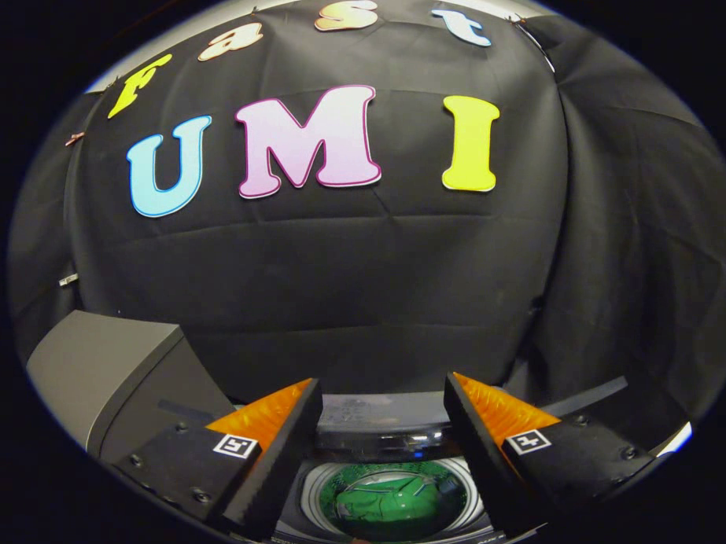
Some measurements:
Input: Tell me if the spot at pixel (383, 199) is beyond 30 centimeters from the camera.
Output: Yes
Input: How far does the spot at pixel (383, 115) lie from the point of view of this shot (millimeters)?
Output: Roughly 509 millimeters.
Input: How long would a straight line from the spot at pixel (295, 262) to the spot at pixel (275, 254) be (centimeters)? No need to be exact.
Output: About 6 centimeters.
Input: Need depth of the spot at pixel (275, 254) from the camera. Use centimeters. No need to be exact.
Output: I'd estimate 64 centimeters.
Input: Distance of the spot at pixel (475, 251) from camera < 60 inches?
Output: Yes
